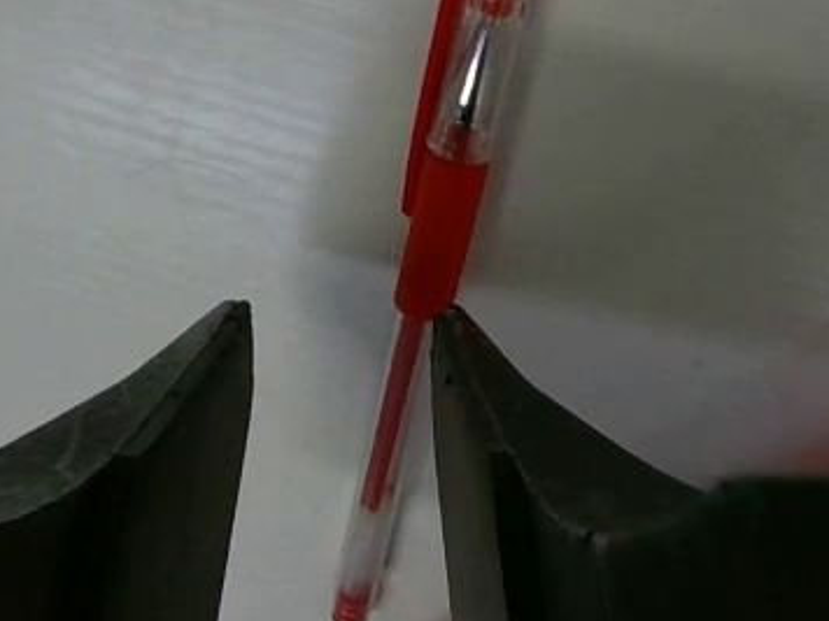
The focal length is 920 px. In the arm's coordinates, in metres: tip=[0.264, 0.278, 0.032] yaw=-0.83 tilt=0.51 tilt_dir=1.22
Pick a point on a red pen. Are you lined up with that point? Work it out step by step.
Red pen: at (448, 182)
Where the gripper would land: (369, 273)
Offset right in the image ≈ 0.015 m
Offset up in the image ≈ 0.021 m
Image right, in the arm's axes = (cos(yaw), sin(yaw)) = (cos(-0.83), sin(-0.83)) = (0.675, -0.738)
Image up, in the arm's axes = (-sin(yaw), cos(yaw)) = (0.738, 0.675)
Move = offset right × image right + offset up × image up = 0.015 × (0.675, -0.738) + 0.021 × (0.738, 0.675) = (0.026, 0.003) m
Goal = tip + move = (0.264, 0.278) + (0.026, 0.003) = (0.290, 0.281) m
Length of the move = √(0.026² + 0.003²) = 0.026 m
Lined up (within 0.02 m)? 0.026 ≥ 0.02, so no
